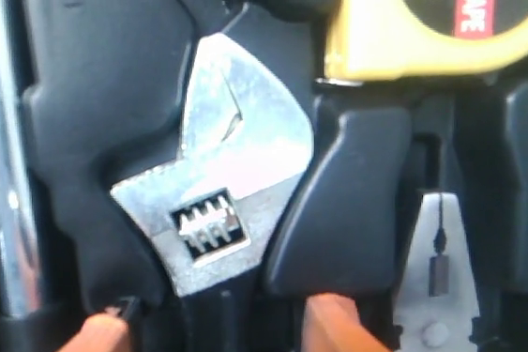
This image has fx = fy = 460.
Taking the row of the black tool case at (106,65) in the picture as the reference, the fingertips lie below it.
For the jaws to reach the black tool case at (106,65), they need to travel 2.6 centimeters to the left, 6.5 centimeters up and 0.6 centimeters forward.
